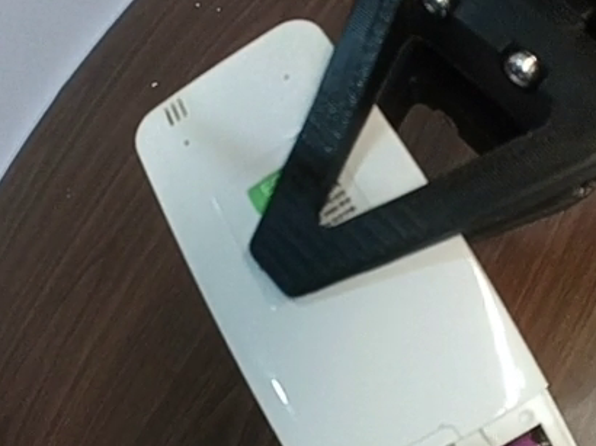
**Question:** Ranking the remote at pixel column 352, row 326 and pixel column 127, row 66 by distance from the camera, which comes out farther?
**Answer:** Pixel column 127, row 66.

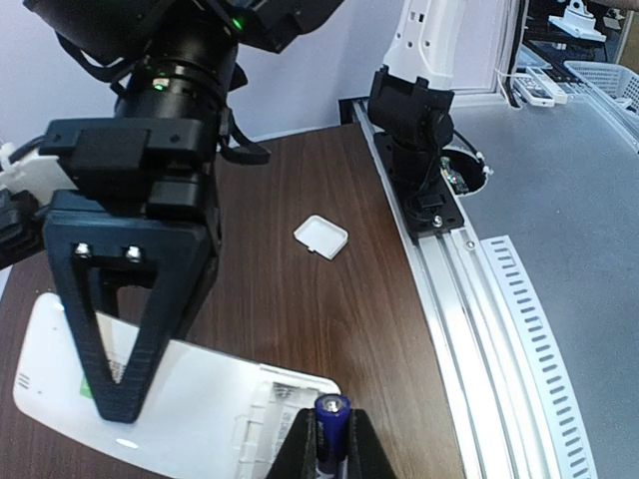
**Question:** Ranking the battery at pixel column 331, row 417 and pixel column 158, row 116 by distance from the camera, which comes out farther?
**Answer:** Pixel column 158, row 116.

